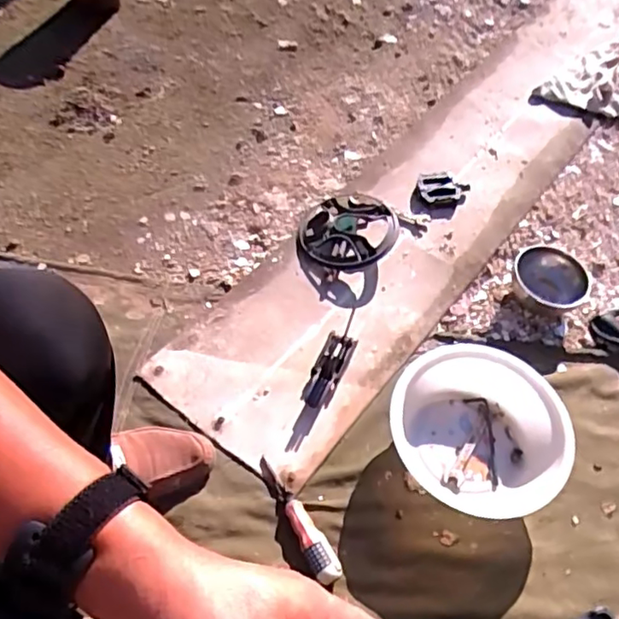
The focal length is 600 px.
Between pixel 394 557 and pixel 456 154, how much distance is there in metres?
0.783

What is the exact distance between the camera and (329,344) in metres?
0.919

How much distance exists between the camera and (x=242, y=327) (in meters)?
0.962

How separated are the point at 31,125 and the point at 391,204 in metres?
0.748

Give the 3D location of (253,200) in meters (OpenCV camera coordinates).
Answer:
(-0.104, -0.200, 1.142)

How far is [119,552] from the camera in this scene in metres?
0.278

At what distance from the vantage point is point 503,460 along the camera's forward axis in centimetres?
84.5

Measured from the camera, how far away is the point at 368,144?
1.224 meters

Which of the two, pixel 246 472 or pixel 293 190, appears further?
pixel 293 190

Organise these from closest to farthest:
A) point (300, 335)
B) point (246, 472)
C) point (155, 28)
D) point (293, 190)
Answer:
1. point (246, 472)
2. point (300, 335)
3. point (293, 190)
4. point (155, 28)

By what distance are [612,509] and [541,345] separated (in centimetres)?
28.6

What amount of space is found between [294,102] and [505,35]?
51.1cm

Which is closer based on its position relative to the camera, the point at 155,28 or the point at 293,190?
the point at 293,190

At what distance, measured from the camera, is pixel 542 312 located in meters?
1.000

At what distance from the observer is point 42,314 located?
1.306 feet

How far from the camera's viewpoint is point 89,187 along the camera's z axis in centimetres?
116.7

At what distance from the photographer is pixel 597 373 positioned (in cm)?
94.6

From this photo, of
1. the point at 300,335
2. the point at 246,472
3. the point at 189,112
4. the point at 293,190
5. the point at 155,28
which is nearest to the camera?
the point at 246,472

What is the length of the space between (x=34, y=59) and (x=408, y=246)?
0.933 meters

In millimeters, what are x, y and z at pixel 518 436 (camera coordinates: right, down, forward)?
(313, 191, 866)

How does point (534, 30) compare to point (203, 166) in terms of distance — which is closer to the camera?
point (203, 166)

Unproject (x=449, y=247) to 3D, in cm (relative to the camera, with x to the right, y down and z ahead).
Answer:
(25.3, -11.0, 108.0)

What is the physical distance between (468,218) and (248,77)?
0.603 m
